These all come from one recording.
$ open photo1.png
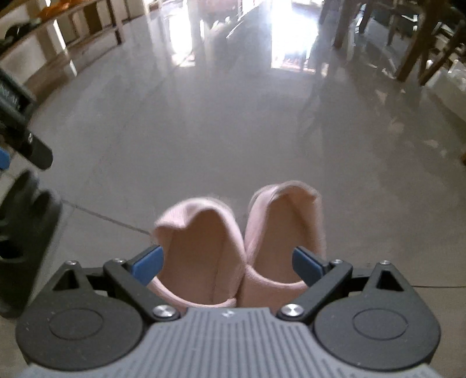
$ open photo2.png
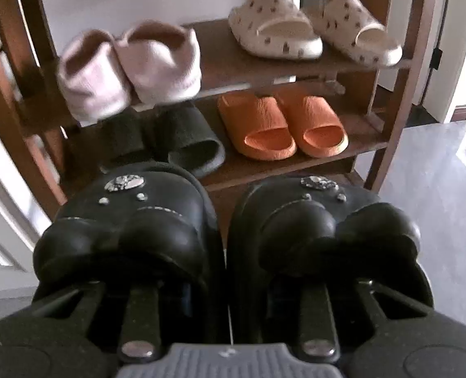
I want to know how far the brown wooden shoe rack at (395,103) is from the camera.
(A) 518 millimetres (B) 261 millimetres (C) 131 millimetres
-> (A)
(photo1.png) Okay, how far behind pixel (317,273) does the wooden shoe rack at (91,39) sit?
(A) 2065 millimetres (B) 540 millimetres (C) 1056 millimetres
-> (B)
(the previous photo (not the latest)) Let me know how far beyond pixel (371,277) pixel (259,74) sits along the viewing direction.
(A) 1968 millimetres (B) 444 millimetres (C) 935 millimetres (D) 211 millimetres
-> (B)
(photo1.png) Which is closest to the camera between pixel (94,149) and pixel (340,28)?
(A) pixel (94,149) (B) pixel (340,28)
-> (A)
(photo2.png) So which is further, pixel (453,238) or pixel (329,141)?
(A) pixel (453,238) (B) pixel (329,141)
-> (A)
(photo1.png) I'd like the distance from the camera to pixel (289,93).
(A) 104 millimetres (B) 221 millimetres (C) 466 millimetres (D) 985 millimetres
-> (C)
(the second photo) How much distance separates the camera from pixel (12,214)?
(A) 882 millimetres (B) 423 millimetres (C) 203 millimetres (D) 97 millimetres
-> (B)
